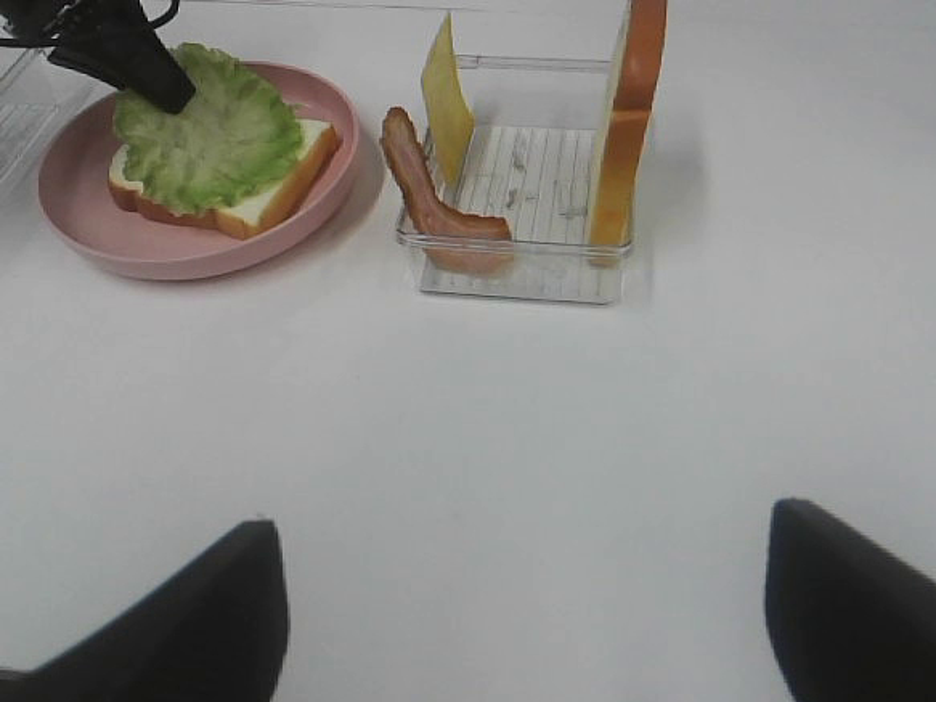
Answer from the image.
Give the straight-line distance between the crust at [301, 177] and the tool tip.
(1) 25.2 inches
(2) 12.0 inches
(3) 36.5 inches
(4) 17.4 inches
4
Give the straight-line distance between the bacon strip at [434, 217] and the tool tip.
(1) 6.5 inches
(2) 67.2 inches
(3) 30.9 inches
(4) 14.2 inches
4
